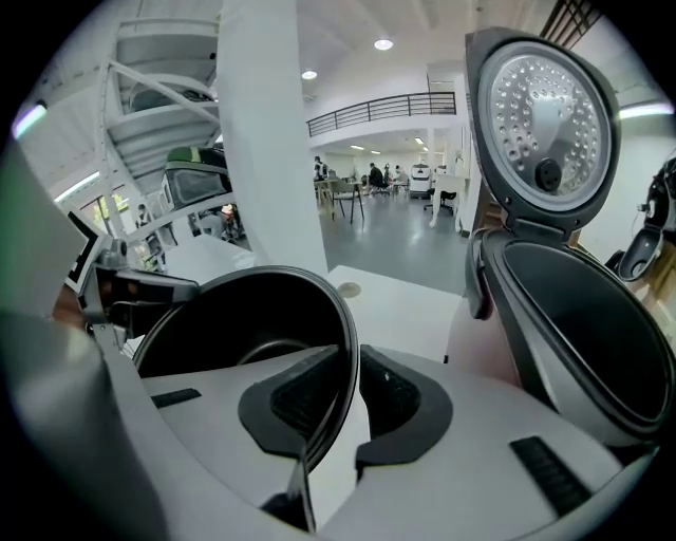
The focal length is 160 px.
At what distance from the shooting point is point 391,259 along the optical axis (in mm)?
1659

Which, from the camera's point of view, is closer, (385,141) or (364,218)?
(364,218)

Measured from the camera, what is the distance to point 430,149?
3748mm

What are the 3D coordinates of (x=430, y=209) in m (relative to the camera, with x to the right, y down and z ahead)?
(1.777, -1.251, 3.020)

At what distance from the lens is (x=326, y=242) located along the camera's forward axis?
7.133 ft

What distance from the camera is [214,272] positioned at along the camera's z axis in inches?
33.66

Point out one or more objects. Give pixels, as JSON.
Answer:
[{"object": "lid", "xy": [544, 128]}]

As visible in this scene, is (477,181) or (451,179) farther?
(451,179)

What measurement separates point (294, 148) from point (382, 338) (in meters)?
0.652

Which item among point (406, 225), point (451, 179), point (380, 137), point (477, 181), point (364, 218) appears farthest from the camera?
point (380, 137)

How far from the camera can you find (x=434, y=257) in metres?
1.578

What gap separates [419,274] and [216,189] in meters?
1.554

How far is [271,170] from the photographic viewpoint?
451 mm

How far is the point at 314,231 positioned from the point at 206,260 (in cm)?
102.8

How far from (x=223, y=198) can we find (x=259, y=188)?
248 mm

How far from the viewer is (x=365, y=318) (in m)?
0.308

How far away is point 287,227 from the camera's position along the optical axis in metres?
0.569

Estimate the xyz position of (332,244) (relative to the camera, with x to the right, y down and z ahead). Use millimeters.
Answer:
(-185, -326, 2105)
